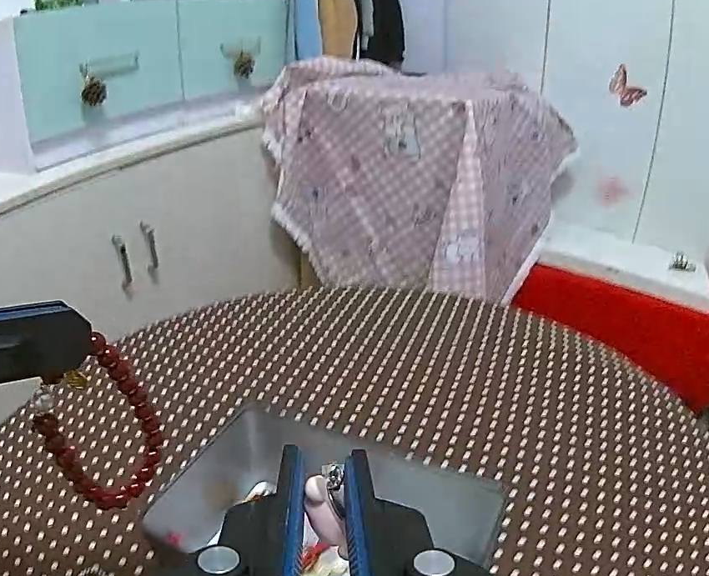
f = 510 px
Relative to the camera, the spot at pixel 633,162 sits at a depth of 56.4in.
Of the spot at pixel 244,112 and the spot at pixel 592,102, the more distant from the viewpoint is the spot at pixel 592,102.
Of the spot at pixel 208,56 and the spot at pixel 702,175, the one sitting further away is the spot at pixel 702,175.
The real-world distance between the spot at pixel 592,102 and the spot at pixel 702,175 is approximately 16.4in.
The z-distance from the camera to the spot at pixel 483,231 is 40.3in.
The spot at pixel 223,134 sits 40.0in from the camera.
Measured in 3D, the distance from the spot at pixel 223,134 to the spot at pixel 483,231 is 22.3in.
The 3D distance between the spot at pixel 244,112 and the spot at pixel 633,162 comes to 46.1in.
